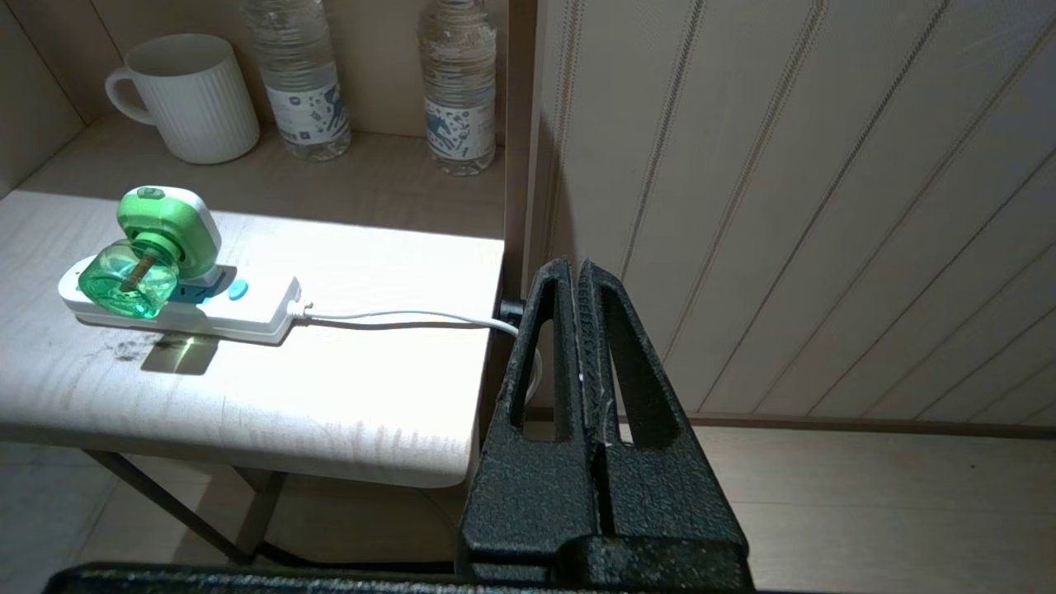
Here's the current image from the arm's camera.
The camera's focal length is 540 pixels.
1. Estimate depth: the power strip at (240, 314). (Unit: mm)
around 373 millimeters
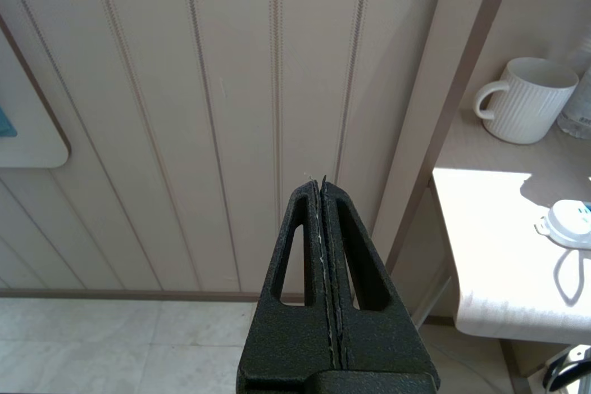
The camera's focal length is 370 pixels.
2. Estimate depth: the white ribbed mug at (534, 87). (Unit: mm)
around 475 millimeters
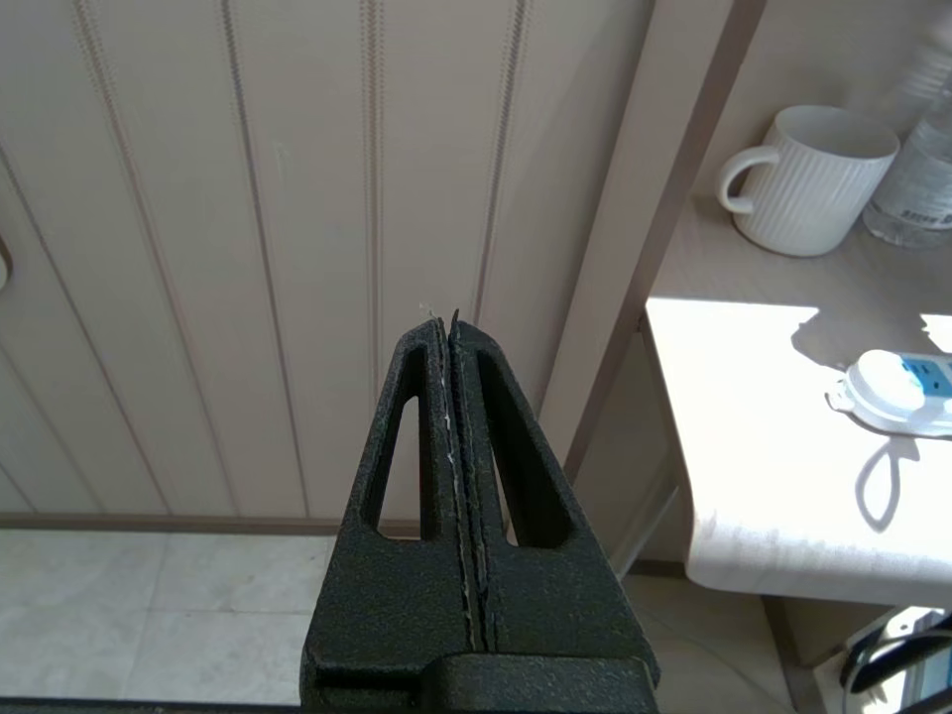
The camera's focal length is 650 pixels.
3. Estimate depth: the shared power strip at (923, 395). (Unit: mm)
around 404 millimeters
